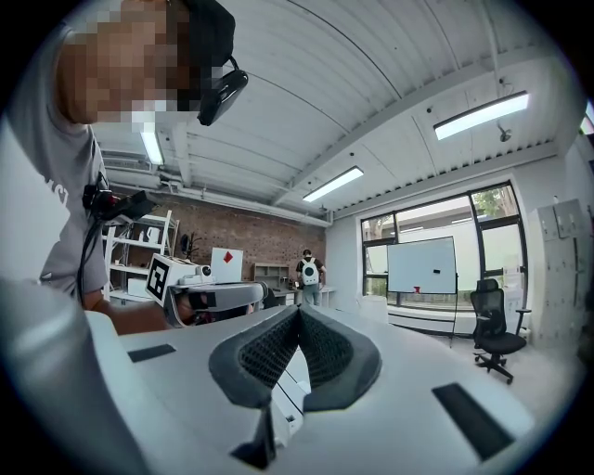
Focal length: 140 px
the camera and the point at (x=342, y=285) less than 2.4 m apart? Answer: no
How far is the point at (x=252, y=242) to the point at (x=413, y=301), in metres? Answer: 3.83 m
How far from the camera would you say the point at (x=413, y=301) is, in metres? Answer: 2.38 m
From this vantage point, how far off is the point at (x=241, y=131), in metres? Answer: 1.49 m
Depth estimate for the point at (x=372, y=139), please. In metres, please. Answer: 1.52 m
